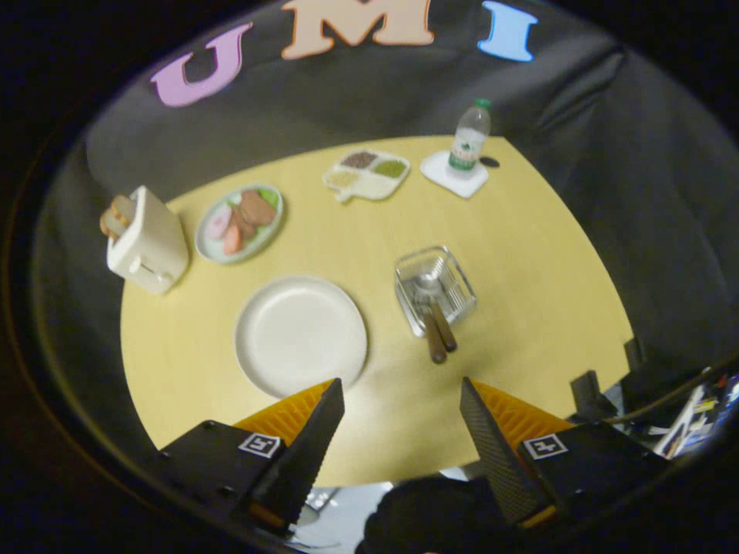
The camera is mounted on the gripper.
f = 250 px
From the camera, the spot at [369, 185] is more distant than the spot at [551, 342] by 17 centimeters.
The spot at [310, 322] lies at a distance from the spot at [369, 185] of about 33 centimeters.
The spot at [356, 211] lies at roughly 47 centimeters from the camera.
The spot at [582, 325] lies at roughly 33 centimeters from the camera.
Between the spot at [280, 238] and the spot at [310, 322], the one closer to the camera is the spot at [310, 322].
